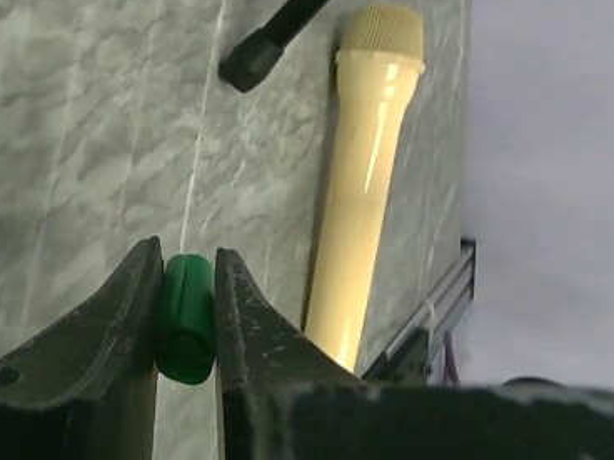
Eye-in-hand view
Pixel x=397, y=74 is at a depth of 36 cm.
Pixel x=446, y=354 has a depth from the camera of 68 cm.
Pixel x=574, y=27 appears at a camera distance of 65 cm.
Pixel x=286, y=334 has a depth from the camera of 10 cm.
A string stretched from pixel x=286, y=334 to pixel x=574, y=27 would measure 64 cm.
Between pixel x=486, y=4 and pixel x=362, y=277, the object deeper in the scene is pixel x=486, y=4.
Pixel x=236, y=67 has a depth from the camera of 27 cm.
